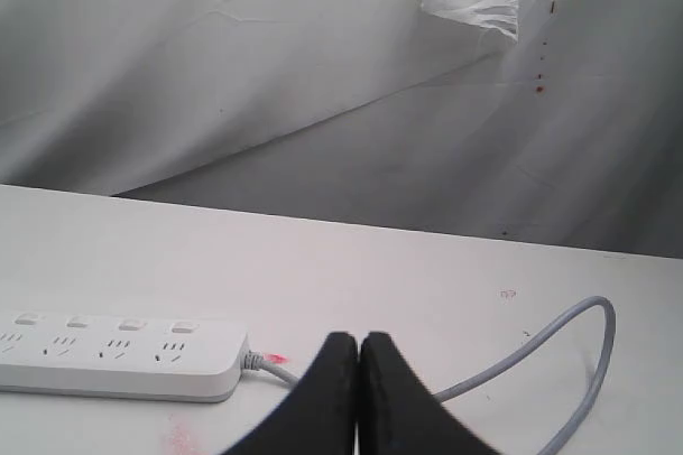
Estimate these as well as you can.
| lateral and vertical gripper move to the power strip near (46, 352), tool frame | 9 inches left and 6 inches down |
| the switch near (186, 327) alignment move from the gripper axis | 5 inches left and 6 inches down |
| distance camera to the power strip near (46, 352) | 16 inches |
